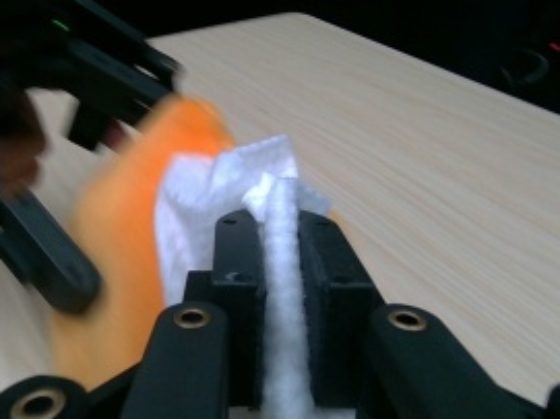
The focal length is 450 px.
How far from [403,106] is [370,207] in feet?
0.608

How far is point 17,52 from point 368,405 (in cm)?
15.9

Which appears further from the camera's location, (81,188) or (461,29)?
(461,29)

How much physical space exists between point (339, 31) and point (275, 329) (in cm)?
63.9

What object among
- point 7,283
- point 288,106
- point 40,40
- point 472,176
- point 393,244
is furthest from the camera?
point 288,106

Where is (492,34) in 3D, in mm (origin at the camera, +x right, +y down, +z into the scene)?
(654, -546, 1480)

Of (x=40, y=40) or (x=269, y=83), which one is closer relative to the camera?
(x=40, y=40)

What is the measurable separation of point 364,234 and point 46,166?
24.6 centimetres

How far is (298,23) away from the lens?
665 millimetres

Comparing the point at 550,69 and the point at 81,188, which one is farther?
the point at 550,69

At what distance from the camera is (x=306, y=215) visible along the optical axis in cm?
10.2

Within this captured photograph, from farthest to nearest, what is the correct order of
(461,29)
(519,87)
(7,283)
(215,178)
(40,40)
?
(519,87), (461,29), (7,283), (40,40), (215,178)

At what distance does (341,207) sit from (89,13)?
21.6 cm

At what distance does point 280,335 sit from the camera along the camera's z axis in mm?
83

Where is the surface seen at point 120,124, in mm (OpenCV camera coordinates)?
(-74, -39, 200)

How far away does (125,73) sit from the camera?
0.178 meters

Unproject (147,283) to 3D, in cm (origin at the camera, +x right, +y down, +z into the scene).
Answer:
(-3.3, 1.8, 10.7)

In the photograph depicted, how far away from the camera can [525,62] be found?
168.3 centimetres

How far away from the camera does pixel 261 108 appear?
44.5 centimetres

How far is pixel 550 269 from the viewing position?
12.19 inches

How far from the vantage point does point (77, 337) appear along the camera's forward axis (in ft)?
0.375

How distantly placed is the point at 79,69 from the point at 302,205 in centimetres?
11.0

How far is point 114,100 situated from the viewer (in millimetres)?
179
